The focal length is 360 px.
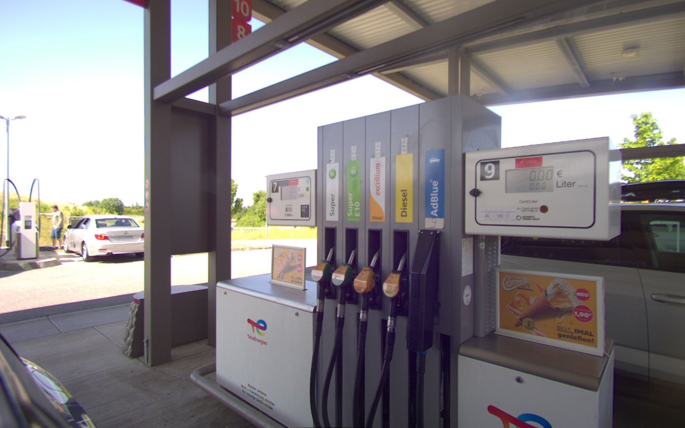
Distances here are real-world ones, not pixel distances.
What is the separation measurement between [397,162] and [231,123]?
9.75 ft

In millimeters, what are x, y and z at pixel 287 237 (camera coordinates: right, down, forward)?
(-3880, 1896, 27998)

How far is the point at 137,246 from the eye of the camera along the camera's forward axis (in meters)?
11.7

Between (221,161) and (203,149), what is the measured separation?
0.27 meters

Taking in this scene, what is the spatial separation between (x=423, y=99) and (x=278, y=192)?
48.6 inches

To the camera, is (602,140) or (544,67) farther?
(544,67)

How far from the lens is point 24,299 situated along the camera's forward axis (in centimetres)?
645

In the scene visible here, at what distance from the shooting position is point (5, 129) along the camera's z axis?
1399 cm

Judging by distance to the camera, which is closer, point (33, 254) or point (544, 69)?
point (544, 69)

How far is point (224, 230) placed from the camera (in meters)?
4.04

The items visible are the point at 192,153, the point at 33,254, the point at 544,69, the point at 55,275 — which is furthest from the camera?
the point at 33,254

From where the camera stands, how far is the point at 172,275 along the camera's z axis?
9084 millimetres

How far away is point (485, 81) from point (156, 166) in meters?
3.12

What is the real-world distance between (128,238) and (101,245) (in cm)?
78

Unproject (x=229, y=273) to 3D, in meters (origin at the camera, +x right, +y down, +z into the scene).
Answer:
(-2.85, 1.55, 9.39)

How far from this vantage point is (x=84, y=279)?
8.46 metres

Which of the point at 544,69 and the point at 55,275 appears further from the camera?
the point at 55,275

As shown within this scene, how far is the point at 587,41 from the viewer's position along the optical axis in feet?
4.08

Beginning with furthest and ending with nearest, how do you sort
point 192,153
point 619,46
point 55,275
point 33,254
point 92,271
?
point 33,254 > point 92,271 > point 55,275 > point 192,153 > point 619,46

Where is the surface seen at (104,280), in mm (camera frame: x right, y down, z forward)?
(-5376, 1533, 8235)

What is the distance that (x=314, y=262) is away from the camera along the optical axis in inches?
447

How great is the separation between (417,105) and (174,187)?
2.99 metres

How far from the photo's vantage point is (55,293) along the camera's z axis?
6971 mm
